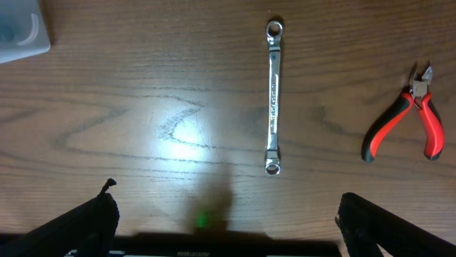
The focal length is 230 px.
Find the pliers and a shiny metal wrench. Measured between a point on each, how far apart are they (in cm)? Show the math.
Pliers: at (415, 97), depth ≈ 22.8 cm
Shiny metal wrench: at (273, 34), depth ≈ 22.0 cm
Difference in the image plane ≈ 15.5 cm
Depth difference = 22.8 - 22.0 = 0.8 cm
Straight-line distance = sqrt(difference in the image plane^2 + depth difference^2) = sqrt(15.5^2 + 0.8^2) = 15.5 cm
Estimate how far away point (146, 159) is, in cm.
28.6
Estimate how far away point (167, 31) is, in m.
0.225
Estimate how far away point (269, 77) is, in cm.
23.7
